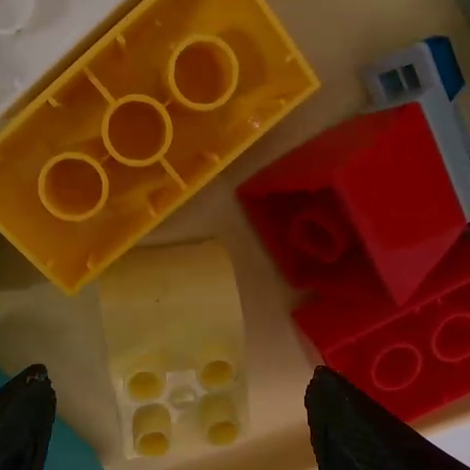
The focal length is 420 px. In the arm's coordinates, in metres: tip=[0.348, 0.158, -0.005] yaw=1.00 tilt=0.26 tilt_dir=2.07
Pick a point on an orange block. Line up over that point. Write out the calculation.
Orange block: pixel (137, 130)
Going straight down, the gripper lands at: (177, 382)
Offset right in the picture ≈ -0.008 m
Offset up in the picture ≈ 0.057 m
Picture right, in the arm's axes = (cos(yaw), sin(yaw)) = (cos(1.00), sin(1.00)) = (0.540, 0.841)
Picture up, in the arm's axes = (-sin(yaw), cos(yaw)) = (-0.841, 0.540)
Move = offset right × picture right + offset up × picture up = -0.008 × (0.540, 0.841) + 0.057 × (-0.841, 0.540) = (-0.052, 0.024) m
New position = tip + move = (0.348, 0.158) + (-0.052, 0.024) = (0.296, 0.182) m
Length of the move = √((-0.052)² + 0.024²) = 0.057 m
Already lined up (within 0.02 m)? 0.057 ≥ 0.02, so no
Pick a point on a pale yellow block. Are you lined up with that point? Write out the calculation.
Pale yellow block: pixel (173, 342)
Going straight down, the gripper lands at: (177, 382)
Offset right in the picture ≈ -0.001 m
Offset up in the picture ≈ 0.010 m
Picture right, in the arm's axes = (cos(yaw), sin(yaw)) = (cos(1.00), sin(1.00)) = (0.540, 0.841)
Picture up, in the arm's axes = (-sin(yaw), cos(yaw)) = (-0.841, 0.540)
Move = offset right × picture right + offset up × picture up = -0.001 × (0.540, 0.841) + 0.010 × (-0.841, 0.540) = (-0.009, 0.005) m
New position = tip + move = (0.348, 0.158) + (-0.009, 0.005) = (0.339, 0.163) m
Length of the move = √((-0.009)² + 0.005²) = 0.010 m
Lined up (within 0.02 m)? 0.010 < 0.02, so yes
